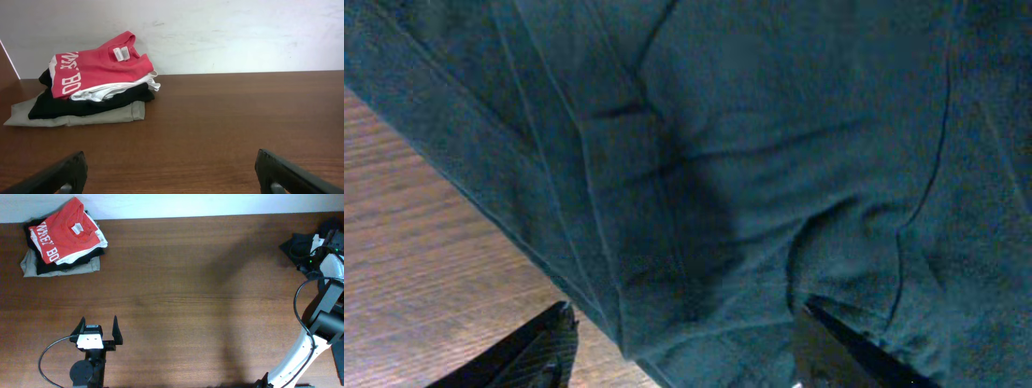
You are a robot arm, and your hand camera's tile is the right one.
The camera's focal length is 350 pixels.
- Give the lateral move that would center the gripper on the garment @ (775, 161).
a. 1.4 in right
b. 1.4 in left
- a
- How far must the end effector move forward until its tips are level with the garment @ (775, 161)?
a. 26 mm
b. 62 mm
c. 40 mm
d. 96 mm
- b
